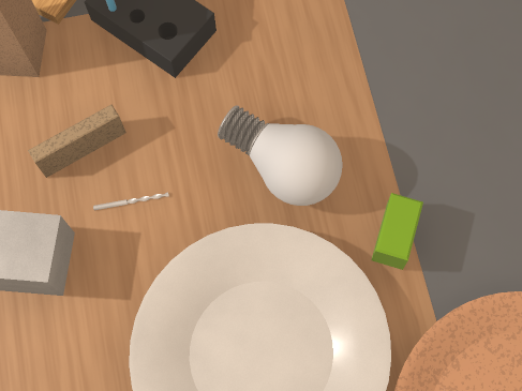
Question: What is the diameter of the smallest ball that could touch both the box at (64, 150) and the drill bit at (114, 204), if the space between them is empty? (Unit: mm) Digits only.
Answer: 34

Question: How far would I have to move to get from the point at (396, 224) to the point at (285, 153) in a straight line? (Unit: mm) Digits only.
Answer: 84

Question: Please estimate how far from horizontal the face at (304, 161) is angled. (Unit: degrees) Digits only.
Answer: 14

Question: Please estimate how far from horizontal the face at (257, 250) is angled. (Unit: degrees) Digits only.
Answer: 20

